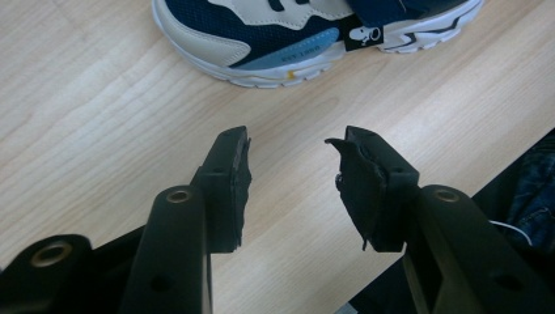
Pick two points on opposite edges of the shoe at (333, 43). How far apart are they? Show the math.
True size ≈ 19.0 cm
Endpoints: (173, 43), (436, 43)
Apparent size = 436 − 173 = 263 px
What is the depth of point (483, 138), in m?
0.22
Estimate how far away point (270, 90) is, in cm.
21.2
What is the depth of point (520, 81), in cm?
22.3
